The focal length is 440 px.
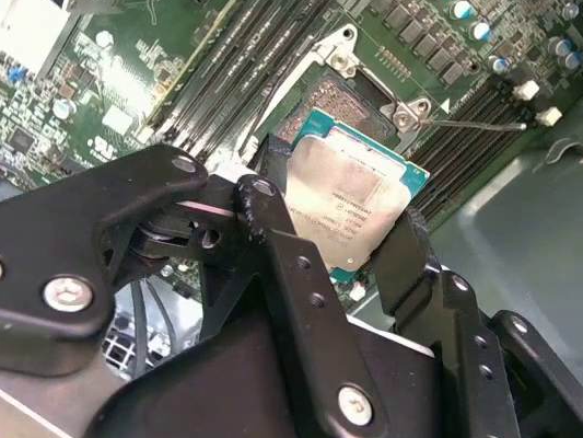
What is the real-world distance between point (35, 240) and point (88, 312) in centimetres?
1.6

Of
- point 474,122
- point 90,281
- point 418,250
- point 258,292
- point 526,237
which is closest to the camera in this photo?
point 90,281

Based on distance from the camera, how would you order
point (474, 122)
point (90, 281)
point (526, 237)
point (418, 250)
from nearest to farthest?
point (90, 281)
point (418, 250)
point (526, 237)
point (474, 122)

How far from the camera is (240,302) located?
0.096 metres

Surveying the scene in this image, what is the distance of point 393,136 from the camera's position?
0.245m

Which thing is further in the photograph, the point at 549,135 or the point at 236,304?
the point at 549,135

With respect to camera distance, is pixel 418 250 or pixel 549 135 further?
pixel 549 135

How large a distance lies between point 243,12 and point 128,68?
69 mm

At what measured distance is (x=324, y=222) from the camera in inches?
5.94

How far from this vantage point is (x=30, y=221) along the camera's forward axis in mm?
71

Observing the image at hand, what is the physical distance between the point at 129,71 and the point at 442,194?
191 millimetres

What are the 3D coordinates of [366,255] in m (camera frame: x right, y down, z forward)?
(0.028, 0.013, 0.157)

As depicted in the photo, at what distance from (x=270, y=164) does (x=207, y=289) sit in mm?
44

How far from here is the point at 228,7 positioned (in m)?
0.216

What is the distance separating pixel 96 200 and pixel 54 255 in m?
0.018

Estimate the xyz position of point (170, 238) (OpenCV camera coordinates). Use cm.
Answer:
(-2.9, 0.5, 10.6)

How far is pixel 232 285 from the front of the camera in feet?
0.334

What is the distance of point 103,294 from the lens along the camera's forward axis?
66 mm

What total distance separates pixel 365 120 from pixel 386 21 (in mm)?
51

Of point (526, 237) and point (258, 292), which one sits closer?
point (258, 292)

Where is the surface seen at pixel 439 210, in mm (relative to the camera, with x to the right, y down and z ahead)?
(92, -5, 264)

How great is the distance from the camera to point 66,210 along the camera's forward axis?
77mm

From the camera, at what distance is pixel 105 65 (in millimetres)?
233
